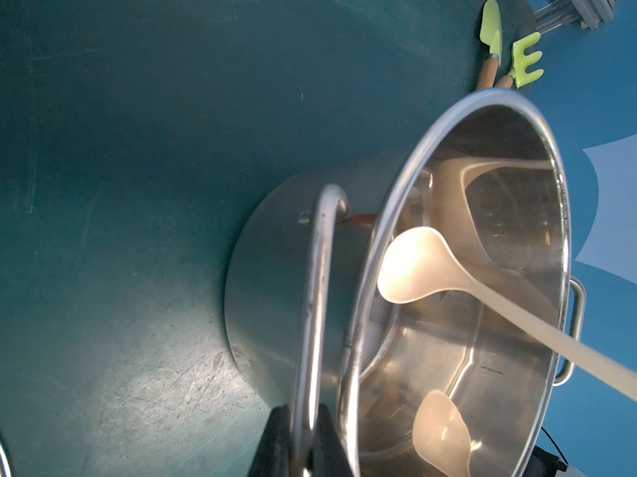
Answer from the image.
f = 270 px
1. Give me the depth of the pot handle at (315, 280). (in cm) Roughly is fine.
Maybe 8 cm.
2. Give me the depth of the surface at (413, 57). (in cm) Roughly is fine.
Maybe 35 cm.
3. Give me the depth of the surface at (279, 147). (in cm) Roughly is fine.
Maybe 25 cm.
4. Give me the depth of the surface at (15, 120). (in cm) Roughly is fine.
Maybe 15 cm.
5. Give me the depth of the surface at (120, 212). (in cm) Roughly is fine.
Maybe 18 cm.
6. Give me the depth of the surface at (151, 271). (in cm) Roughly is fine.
Maybe 19 cm.
